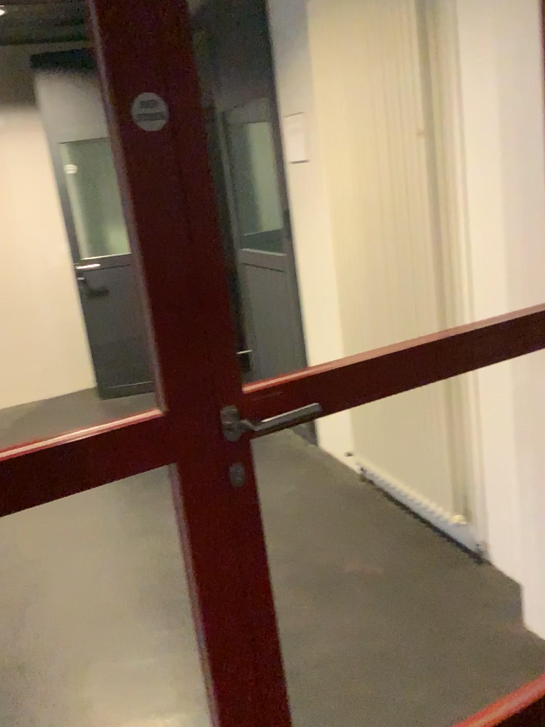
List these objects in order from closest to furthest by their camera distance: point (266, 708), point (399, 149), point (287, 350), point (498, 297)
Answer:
point (266, 708) < point (498, 297) < point (399, 149) < point (287, 350)

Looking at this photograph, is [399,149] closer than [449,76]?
No

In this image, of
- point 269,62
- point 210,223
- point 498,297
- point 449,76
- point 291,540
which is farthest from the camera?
point 269,62

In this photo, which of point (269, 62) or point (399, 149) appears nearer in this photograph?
point (399, 149)

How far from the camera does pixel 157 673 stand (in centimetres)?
236

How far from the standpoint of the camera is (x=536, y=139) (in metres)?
1.89

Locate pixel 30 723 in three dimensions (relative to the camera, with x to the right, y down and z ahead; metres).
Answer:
(-0.72, 1.07, 2.23)

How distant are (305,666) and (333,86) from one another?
211 centimetres

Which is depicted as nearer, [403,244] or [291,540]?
[403,244]

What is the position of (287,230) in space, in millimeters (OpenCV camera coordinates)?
(75, -662, 3713)

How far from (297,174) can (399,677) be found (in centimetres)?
229

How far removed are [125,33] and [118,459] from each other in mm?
686

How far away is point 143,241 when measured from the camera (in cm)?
123

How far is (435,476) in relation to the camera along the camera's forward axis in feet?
9.45

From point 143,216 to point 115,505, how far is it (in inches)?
108

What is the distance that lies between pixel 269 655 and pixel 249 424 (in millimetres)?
470

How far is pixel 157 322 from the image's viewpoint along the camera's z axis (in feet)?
4.17

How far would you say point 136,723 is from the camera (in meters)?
2.16

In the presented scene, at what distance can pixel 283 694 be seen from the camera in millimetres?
1916

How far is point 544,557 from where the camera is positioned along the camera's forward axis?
7.29 ft

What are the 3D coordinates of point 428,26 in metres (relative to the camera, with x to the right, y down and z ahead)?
(0.49, -1.06, 2.33)

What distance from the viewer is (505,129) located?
198 cm

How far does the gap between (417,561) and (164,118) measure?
2.09 meters
